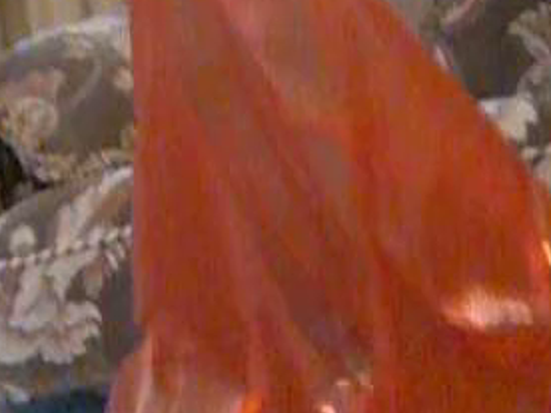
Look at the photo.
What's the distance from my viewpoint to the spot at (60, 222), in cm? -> 87.2 centimeters
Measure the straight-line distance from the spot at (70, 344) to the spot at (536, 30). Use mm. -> 943 millimeters
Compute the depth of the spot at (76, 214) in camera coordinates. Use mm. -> 869 millimeters
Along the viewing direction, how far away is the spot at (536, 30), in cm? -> 125.3 centimeters
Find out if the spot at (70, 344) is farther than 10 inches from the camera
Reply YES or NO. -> YES
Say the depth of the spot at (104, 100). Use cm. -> 100.6 centimeters
